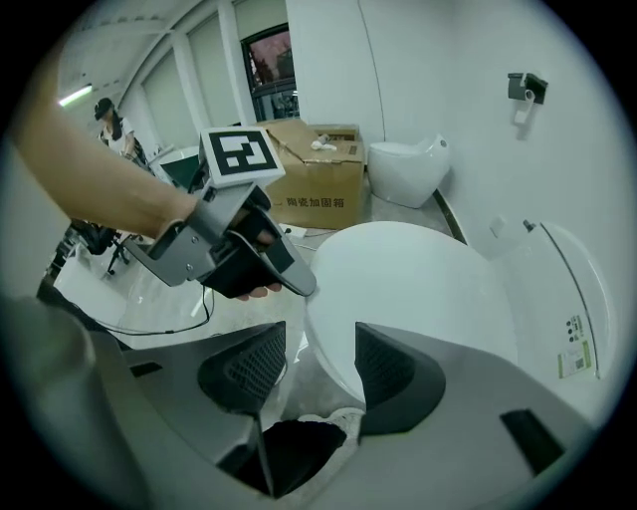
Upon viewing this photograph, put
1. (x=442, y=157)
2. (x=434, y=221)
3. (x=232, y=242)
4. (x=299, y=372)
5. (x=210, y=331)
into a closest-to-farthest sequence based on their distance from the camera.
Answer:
1. (x=232, y=242)
2. (x=299, y=372)
3. (x=210, y=331)
4. (x=442, y=157)
5. (x=434, y=221)

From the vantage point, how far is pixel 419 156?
0.827m

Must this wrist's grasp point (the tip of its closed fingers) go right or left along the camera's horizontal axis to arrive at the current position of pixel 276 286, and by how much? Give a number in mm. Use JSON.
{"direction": "left", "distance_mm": 45}

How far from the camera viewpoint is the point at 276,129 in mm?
682

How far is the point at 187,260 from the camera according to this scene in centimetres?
9.7

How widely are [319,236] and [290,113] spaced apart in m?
1.886

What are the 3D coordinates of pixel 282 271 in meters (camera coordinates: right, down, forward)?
(-0.034, 0.018, 0.138)

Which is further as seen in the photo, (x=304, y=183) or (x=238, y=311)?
(x=304, y=183)

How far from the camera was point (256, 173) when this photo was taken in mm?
108

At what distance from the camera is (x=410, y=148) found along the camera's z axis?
3.048ft

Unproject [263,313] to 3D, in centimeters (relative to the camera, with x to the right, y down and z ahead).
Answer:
(-27.2, 30.1, 68.6)

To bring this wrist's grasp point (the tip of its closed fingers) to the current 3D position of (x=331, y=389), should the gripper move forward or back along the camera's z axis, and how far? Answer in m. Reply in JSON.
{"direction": "forward", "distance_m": 0.355}

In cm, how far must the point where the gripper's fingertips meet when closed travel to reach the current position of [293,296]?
66.6

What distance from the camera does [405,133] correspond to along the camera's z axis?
1.198 metres

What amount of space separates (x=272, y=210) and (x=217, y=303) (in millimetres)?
679

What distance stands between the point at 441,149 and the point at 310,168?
0.907 meters

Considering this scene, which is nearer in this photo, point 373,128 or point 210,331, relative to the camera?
point 210,331

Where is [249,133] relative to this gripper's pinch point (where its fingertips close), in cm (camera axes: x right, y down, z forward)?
(-5.7, -16.2, 0.4)

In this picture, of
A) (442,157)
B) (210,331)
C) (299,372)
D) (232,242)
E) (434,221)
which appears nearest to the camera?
(232,242)

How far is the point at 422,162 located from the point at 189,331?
1.794 metres

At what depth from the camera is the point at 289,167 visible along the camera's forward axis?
0.743 metres

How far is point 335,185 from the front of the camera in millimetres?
780

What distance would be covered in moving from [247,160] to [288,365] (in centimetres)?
69.7

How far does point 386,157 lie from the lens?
955 mm

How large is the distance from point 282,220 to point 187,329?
904mm

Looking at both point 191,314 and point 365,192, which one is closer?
point 191,314

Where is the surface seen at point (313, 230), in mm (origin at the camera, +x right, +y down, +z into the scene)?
(-39, -147, 1027)
